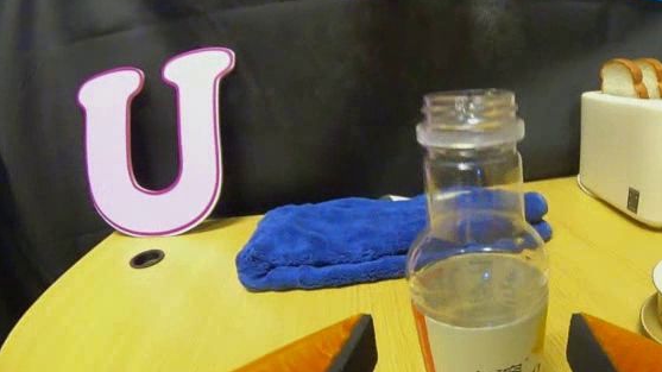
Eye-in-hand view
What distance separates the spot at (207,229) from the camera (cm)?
The distance between the lens and the spot at (207,229) is 53.4 cm.

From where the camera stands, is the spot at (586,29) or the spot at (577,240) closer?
Of the spot at (586,29) and the spot at (577,240), the one in front from the camera's view is the spot at (577,240).

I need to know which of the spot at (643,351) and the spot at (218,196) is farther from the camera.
Between the spot at (643,351) and the spot at (218,196), the one lying at greater depth is the spot at (218,196).

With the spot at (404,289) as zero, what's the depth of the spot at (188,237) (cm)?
From the camera, the spot at (188,237) is more distant than the spot at (404,289) by 19.6 cm.

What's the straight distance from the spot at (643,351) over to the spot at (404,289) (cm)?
Taking depth into account, the spot at (643,351) and the spot at (404,289) are 24.2 cm apart.

